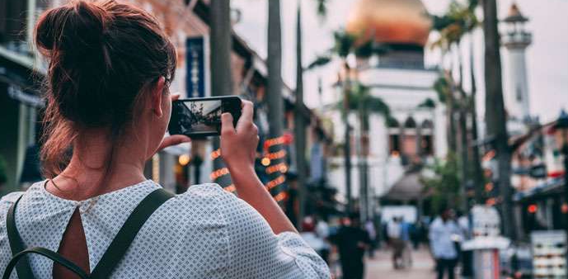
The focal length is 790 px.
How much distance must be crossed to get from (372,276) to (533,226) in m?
21.4

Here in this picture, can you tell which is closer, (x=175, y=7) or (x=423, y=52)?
(x=175, y=7)

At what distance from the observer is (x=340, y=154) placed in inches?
3086

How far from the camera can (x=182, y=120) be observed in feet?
7.25

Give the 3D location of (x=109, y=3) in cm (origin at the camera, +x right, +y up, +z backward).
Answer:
(-42, 33, -189)

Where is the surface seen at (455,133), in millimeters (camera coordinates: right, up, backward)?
(13479, 486, -61881)

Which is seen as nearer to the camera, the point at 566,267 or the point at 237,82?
the point at 566,267

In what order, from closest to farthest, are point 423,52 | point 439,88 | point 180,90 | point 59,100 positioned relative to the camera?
point 59,100
point 180,90
point 439,88
point 423,52

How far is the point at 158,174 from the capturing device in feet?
82.1

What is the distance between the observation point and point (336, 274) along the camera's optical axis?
82.2 feet

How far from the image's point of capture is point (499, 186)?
18.6m

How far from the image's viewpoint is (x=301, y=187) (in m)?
25.8

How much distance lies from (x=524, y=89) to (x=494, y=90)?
50079 mm

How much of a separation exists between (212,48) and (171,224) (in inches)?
344

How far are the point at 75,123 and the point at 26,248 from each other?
1.05ft

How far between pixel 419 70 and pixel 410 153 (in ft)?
26.5

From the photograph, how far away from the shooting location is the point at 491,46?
18.9 metres

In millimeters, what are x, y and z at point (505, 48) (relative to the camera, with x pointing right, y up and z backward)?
(18277, 7508, -64869)

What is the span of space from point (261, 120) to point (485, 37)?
37.4 ft

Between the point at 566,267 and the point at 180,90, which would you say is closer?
the point at 566,267

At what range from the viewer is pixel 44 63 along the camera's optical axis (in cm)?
255

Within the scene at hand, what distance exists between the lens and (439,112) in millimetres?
73128

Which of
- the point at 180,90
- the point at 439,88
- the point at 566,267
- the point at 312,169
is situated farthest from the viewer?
the point at 439,88
